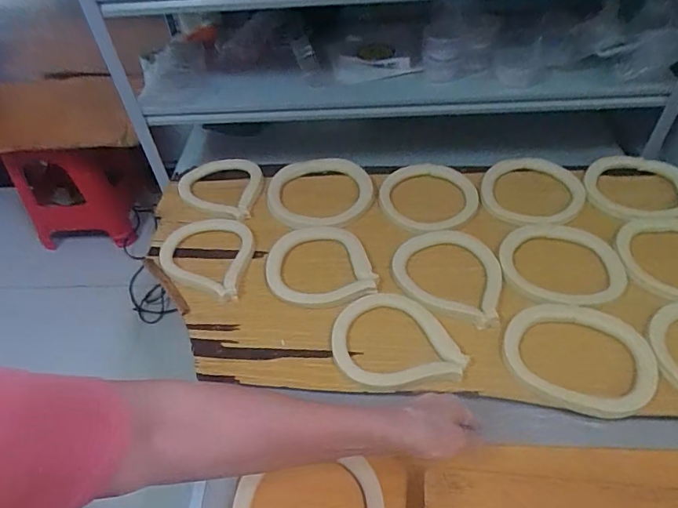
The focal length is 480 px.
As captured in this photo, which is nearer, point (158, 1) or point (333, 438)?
point (333, 438)

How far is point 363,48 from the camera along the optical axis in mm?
1703

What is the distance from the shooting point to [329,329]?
669 millimetres

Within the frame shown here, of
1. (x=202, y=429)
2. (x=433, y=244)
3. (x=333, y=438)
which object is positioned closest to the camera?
(x=202, y=429)

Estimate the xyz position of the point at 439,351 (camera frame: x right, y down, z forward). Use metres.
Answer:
(0.129, 0.125, 0.619)

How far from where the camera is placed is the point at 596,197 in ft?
2.73

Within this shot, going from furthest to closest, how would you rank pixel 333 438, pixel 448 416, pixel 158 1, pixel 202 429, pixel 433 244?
pixel 158 1
pixel 433 244
pixel 448 416
pixel 333 438
pixel 202 429

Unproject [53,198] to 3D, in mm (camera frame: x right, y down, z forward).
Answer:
(-1307, -253, 2215)

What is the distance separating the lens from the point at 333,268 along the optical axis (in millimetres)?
744

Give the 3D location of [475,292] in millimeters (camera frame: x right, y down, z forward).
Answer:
(194, 55, 688)

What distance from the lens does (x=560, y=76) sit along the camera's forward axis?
4.942ft

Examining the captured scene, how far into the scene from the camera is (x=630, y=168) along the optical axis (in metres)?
0.88

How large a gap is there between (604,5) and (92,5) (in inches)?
57.77

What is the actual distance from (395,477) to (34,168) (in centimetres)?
229.9

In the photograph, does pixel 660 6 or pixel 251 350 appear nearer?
pixel 251 350

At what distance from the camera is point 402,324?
65.7cm

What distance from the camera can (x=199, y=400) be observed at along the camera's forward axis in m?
0.38

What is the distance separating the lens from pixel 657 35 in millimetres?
1344

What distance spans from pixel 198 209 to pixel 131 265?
140.6 centimetres

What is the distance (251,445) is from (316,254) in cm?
41.6

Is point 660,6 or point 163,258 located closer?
point 163,258

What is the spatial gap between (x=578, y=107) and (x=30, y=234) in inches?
90.23

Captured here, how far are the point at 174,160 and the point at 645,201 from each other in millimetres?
1521
